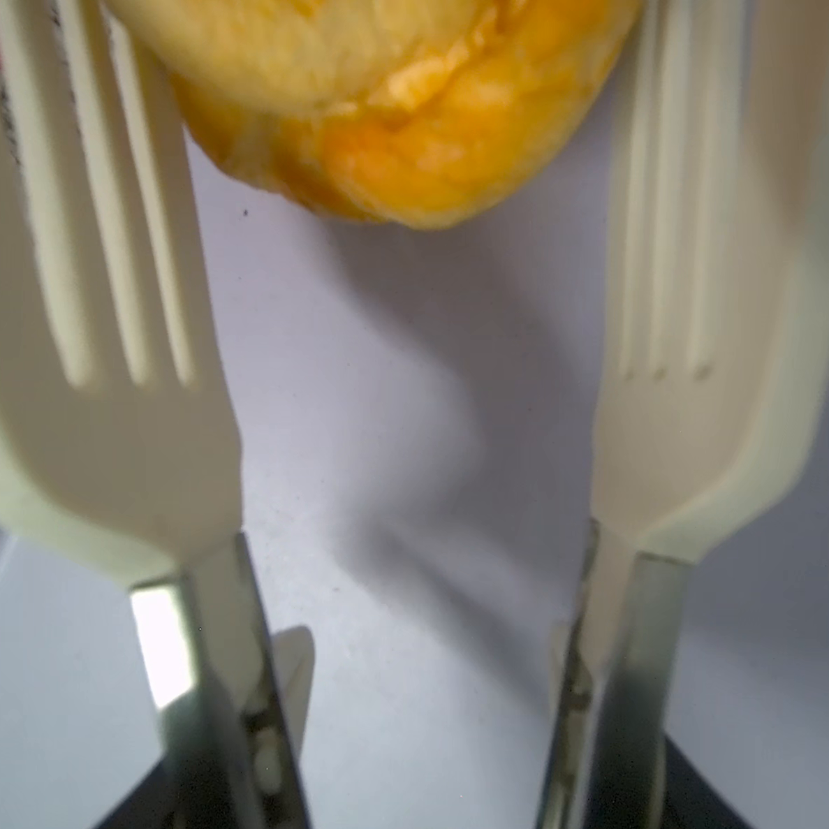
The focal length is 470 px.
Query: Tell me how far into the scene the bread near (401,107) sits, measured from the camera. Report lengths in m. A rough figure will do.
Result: 0.06
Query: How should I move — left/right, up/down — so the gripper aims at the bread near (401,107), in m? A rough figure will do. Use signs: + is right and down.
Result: [0.00, -0.09]
